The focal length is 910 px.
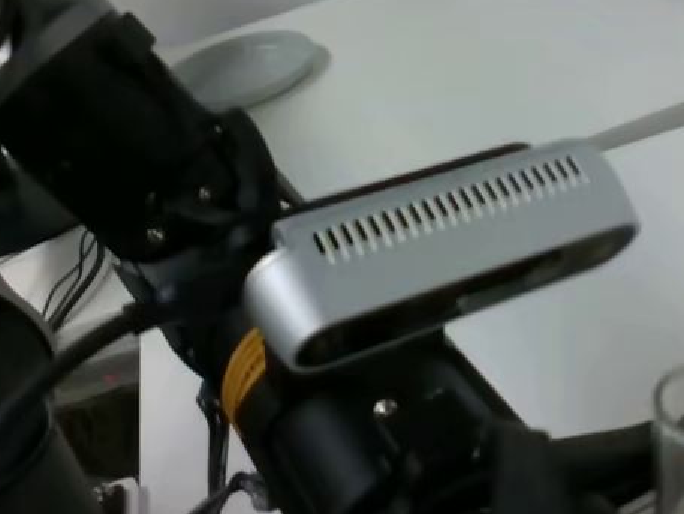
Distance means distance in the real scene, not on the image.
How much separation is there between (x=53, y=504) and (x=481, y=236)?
1.024ft

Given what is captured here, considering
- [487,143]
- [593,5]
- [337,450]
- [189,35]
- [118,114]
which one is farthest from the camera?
[189,35]

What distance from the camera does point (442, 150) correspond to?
860 millimetres

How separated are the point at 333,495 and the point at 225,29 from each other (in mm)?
1456

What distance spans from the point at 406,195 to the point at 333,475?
2.95 inches

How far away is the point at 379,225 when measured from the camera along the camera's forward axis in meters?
0.221

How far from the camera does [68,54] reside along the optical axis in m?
0.286

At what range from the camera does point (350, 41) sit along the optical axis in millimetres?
1168

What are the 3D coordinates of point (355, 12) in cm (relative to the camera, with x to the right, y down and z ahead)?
(1.9, -33.5, 125.1)

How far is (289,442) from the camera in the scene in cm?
25.3

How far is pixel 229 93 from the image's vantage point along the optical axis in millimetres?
1131

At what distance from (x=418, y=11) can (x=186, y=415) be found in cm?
76.7

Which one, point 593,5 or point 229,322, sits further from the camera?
point 593,5

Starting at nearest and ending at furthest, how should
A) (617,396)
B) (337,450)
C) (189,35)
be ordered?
1. (337,450)
2. (617,396)
3. (189,35)

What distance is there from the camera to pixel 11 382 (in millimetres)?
431

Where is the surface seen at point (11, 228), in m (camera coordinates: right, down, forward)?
(-0.343, -0.030, 0.962)

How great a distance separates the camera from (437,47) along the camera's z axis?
1.078 metres

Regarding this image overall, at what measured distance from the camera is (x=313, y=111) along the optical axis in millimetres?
1016

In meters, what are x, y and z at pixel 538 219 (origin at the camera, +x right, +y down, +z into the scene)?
(0.050, -0.010, 0.231)

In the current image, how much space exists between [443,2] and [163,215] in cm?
97.2

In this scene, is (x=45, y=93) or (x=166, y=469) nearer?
(x=45, y=93)

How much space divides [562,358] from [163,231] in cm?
32.9

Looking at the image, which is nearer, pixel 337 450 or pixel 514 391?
pixel 337 450
